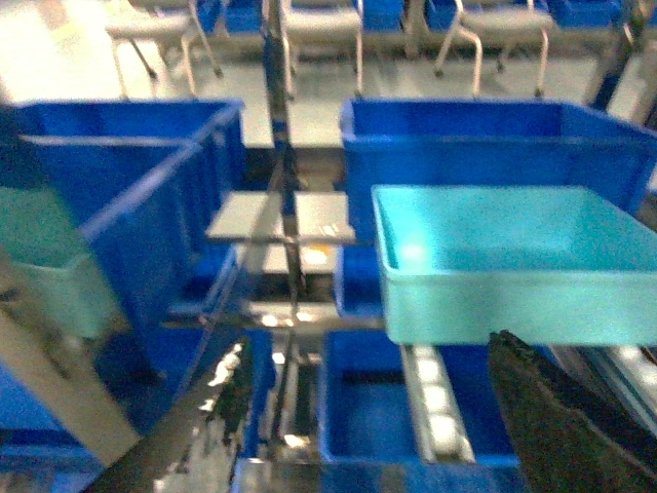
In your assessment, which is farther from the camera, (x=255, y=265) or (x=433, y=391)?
(x=255, y=265)

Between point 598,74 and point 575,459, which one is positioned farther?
point 598,74

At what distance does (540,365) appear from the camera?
0.082 metres

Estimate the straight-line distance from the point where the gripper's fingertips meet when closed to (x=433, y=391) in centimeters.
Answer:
34.5

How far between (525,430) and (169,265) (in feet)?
1.641

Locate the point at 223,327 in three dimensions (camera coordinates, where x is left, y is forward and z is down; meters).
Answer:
(0.121, 0.449, 0.076)

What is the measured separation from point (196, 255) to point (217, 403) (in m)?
0.573

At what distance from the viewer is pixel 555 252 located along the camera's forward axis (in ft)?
2.097

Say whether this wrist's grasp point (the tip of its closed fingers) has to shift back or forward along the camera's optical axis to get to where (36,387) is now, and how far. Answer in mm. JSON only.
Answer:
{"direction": "forward", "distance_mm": 104}

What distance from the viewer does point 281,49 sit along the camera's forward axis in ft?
2.607

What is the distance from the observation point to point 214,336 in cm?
42.0

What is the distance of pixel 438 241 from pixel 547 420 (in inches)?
22.94

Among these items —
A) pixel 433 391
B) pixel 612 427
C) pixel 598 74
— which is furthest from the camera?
pixel 598 74

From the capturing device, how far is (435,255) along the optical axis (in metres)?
0.641

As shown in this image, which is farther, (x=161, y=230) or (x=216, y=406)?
(x=161, y=230)

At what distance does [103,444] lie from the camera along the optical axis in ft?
0.793

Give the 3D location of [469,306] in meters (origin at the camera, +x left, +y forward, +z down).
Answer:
(-0.138, 0.432, 0.052)

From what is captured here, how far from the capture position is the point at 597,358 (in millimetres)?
481

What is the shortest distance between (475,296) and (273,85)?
620 millimetres

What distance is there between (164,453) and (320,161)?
3.137 ft

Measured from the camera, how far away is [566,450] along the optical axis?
0.075 m

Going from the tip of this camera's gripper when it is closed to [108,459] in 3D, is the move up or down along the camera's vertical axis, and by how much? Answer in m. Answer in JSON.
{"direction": "down", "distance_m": 0.099}

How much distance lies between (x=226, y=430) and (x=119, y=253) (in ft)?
1.205

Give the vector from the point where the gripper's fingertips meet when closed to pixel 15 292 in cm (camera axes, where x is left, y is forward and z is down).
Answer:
(13.7, 6.8, -0.8)

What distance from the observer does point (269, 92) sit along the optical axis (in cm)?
83.9

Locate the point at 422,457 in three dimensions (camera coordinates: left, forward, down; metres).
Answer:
(-0.076, 0.366, 0.177)

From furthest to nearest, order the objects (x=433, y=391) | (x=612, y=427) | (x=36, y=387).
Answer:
(x=433, y=391) > (x=36, y=387) > (x=612, y=427)
